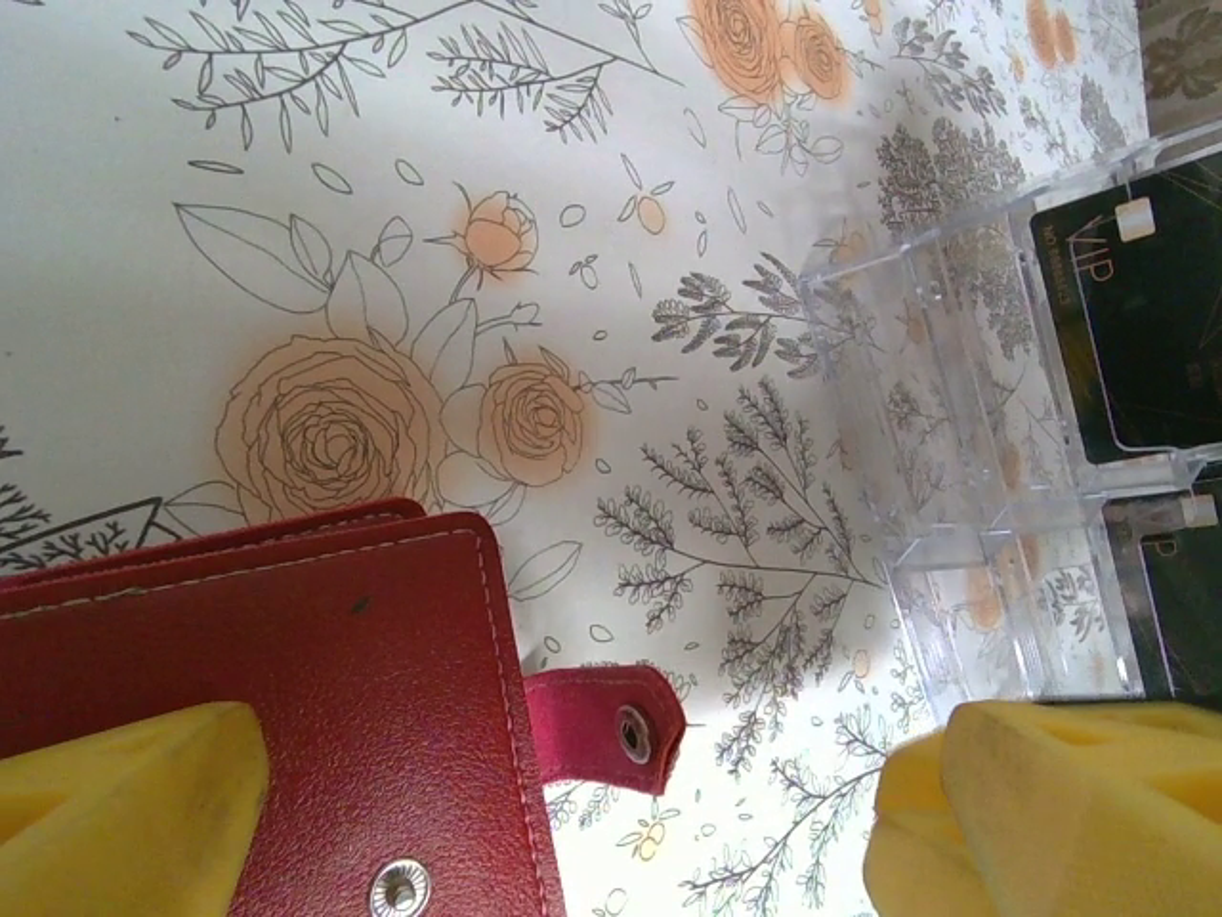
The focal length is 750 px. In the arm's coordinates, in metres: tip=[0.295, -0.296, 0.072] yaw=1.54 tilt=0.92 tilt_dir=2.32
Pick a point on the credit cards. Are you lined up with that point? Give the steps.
Credit cards: at (1127, 325)
Going straight down, the gripper lands at: (495, 701)
Error right in the picture ≈ 0.196 m
Error up in the picture ≈ 0.092 m
Picture right, in the arm's axes = (cos(yaw), sin(yaw)) = (cos(1.54), sin(1.54)) = (0.031, 1.000)
Picture up, in the arm's axes = (-sin(yaw), cos(yaw)) = (-1.000, 0.031)
Move = error right · picture right + error up · picture up = 0.196 · (0.031, 1.000) + 0.092 · (-1.000, 0.031) = (-0.086, 0.199) m
Target = tip + move = (0.295, -0.296) + (-0.086, 0.199) = (0.209, -0.097) m
Distance to move = √((-0.086)² + 0.199²) = 0.217 m
Lined up (within 0.02 m)? 0.217 ≥ 0.02, so no
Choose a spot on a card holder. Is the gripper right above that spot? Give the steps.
Card holder: at (325, 707)
Going straight down, the gripper lands at: (495, 701)
Error right in the picture ≈ -0.025 m
Error up in the picture ≈ 0.002 m
Picture right, in the arm's axes = (cos(yaw), sin(yaw)) = (cos(1.54), sin(1.54)) = (0.031, 1.000)
Picture up, in the arm's axes = (-sin(yaw), cos(yaw)) = (-1.000, 0.031)
Move = error right · picture right + error up · picture up = -0.025 · (0.031, 1.000) + 0.002 · (-1.000, 0.031) = (-0.003, -0.025) m
Target = tip + move = (0.295, -0.296) + (-0.003, -0.025) = (0.292, -0.321) m
Distance to move = √((-0.003)² + (-0.025)²) = 0.025 m
Lined up (within 0.02 m)? 0.025 ≥ 0.02, so no
